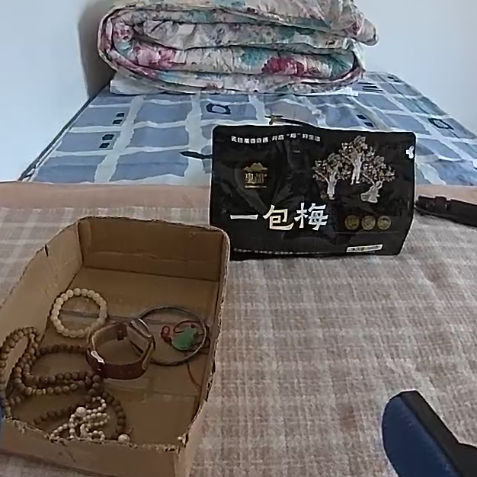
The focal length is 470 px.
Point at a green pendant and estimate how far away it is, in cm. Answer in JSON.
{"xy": [184, 339], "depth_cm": 41.4}
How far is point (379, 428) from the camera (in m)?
0.330
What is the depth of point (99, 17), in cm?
127.4
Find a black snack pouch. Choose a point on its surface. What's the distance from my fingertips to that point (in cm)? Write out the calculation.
Where the fingertips would meet: pixel (185, 381), depth ≈ 13.1 cm
Black snack pouch: pixel (312, 194), depth ≈ 50.0 cm
Forward = object depth - fingertip depth = 50.0 - 13.1 = 36.9 cm
Right of the fingertips ≈ 13.8 cm
Down from the fingertips ≈ -10.5 cm
Total distance = √(forward² + right² + down²) = √(36.9² + 13.8² + (-10.5)²) = 40.8 cm
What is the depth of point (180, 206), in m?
0.632
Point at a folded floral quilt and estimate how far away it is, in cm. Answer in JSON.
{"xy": [230, 34], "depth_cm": 112.3}
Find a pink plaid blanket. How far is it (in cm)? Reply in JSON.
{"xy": [299, 373], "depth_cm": 38.7}
